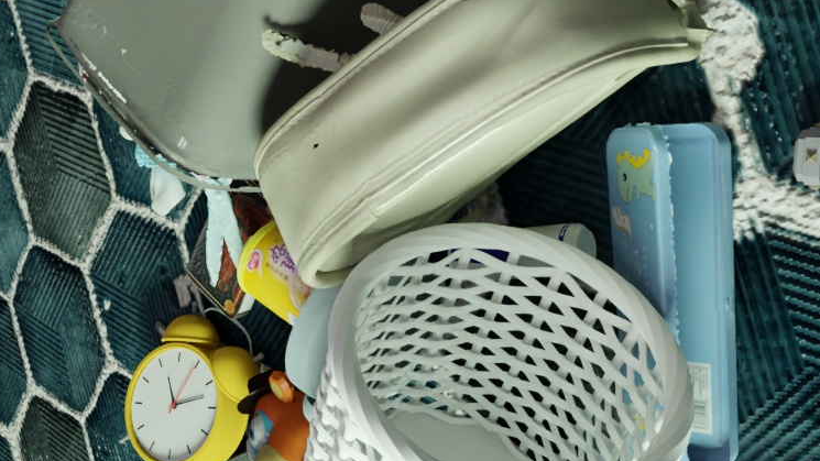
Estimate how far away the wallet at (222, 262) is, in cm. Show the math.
Edge pixels: (253, 192), (230, 316)
Physical span ≈ 10.5 cm
Apparent span = √((253 − 230)² + (316 − 192)²) = 126 px
Focal length ≈ 1010 px
Depth = focal length × physical span / apparent span = 1010 × 10.5 / 126 = 84.2 cm
